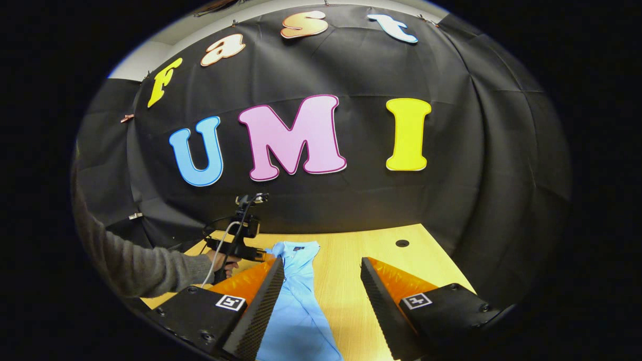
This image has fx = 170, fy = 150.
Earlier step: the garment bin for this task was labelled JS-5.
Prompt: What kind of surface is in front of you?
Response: It is a light wooden tabletop with a dark curtain-like backdrop behind it.

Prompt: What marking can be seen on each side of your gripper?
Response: A black-and-white square tag

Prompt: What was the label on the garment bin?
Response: JS-5

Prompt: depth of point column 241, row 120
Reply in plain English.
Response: It's roughly 528 mm from the lens.

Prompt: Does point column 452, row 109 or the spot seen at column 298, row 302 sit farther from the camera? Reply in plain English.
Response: The more distant is point column 452, row 109.

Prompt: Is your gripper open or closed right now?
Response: It's open

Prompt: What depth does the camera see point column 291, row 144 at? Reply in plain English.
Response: Close to 559 mm.

